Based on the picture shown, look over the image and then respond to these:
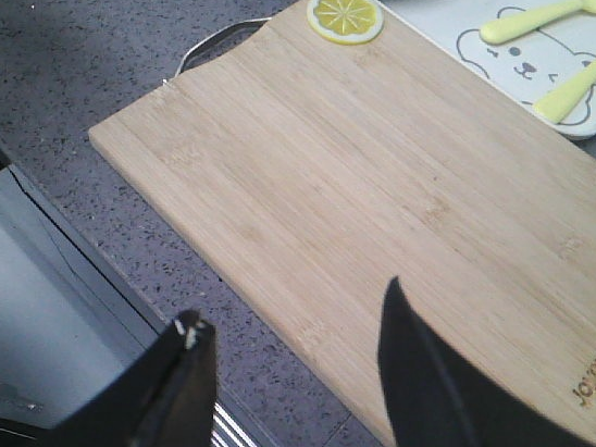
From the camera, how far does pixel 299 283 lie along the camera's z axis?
11.88 inches

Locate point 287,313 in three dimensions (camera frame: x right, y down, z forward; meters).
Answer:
(-0.006, 0.049, 0.293)

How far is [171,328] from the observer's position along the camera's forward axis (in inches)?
4.02

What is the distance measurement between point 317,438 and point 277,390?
3.0 cm

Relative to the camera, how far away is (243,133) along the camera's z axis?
34.5cm

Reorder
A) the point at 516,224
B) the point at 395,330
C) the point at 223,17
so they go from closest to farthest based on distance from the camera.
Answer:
the point at 395,330 < the point at 516,224 < the point at 223,17

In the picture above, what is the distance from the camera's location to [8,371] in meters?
1.055

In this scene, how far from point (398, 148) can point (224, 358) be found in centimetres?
17.4

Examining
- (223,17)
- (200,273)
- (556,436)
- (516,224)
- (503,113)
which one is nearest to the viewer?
(556,436)

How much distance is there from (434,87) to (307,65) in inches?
3.65

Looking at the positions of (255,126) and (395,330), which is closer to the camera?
(395,330)

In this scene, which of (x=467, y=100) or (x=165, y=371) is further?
(x=467, y=100)

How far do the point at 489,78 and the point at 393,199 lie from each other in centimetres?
15.3

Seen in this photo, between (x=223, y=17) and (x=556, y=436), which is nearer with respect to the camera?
(x=556, y=436)

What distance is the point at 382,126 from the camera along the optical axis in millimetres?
362

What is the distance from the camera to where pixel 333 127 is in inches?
14.04

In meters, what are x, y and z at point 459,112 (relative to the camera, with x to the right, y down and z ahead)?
(0.113, -0.078, 0.377)

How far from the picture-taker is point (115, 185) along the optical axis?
1.091 feet

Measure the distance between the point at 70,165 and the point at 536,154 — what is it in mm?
307

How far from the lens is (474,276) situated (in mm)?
318

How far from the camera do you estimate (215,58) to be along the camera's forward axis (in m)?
0.388

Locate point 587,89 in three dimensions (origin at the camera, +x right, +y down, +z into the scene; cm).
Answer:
(22.4, -10.4, 42.0)

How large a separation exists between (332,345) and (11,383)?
982mm
